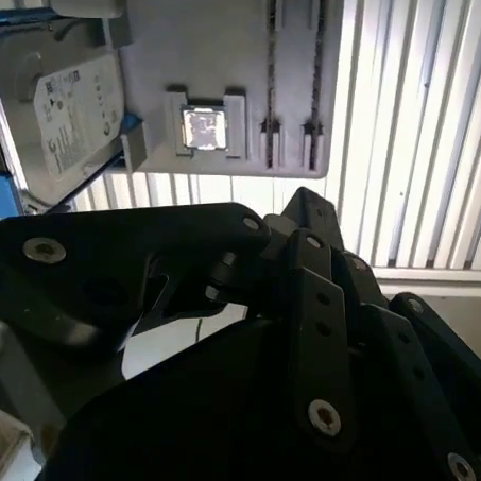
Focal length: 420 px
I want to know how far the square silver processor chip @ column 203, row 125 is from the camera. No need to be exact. 0.34 m
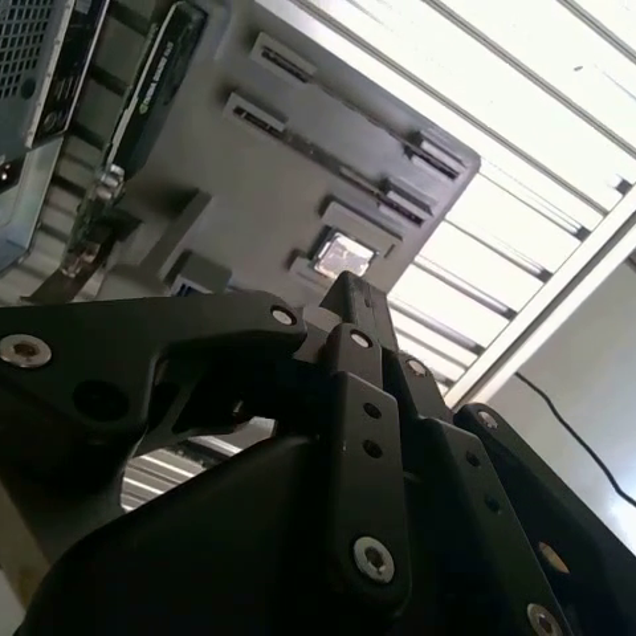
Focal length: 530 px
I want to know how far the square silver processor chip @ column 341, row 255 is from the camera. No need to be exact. 0.36 m
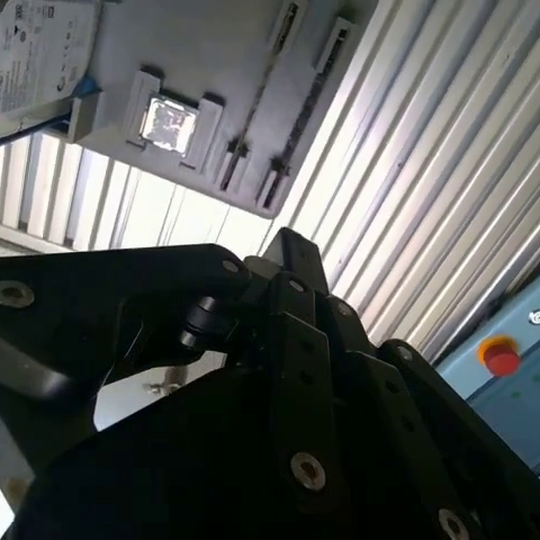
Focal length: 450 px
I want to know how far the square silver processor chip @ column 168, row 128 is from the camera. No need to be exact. 0.33 m
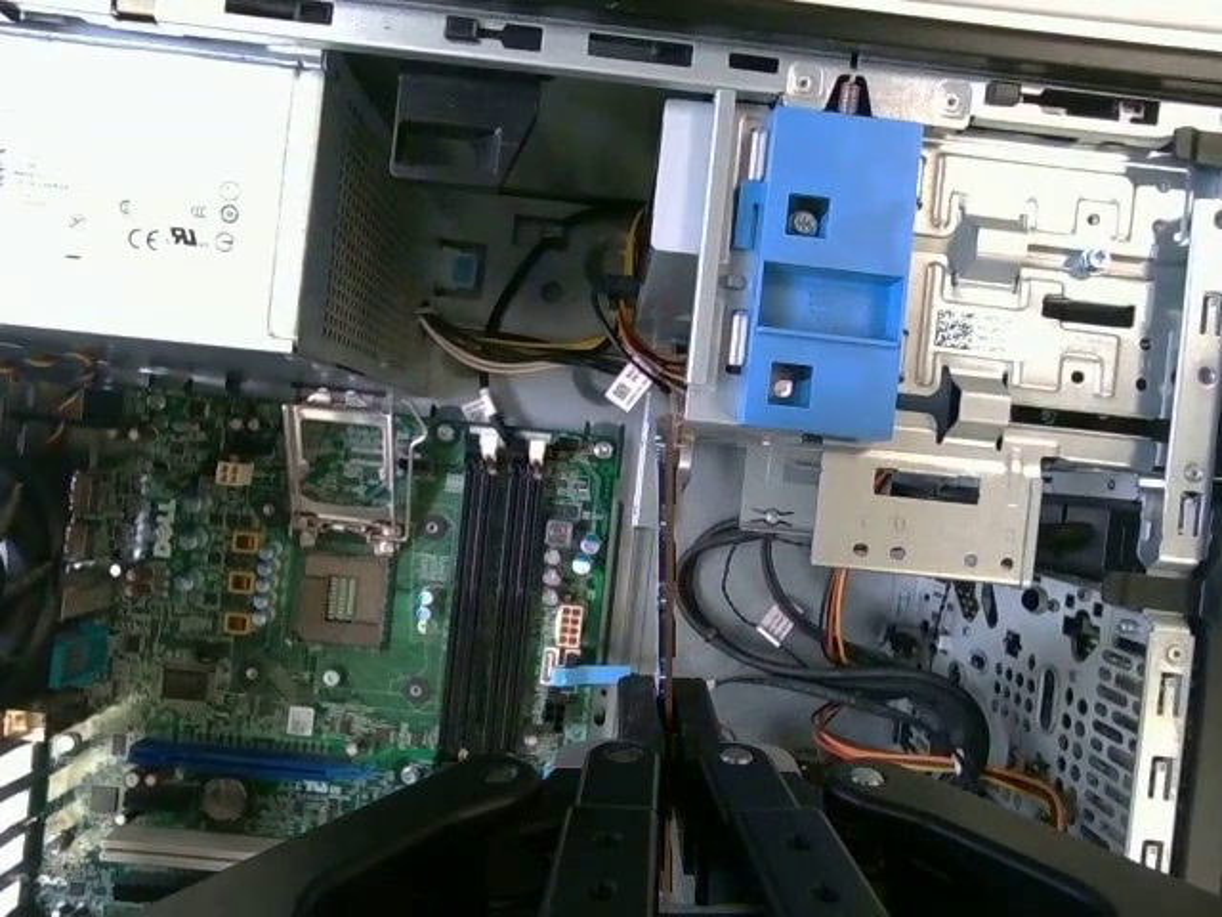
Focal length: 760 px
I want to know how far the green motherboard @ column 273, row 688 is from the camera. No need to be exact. 0.34 m
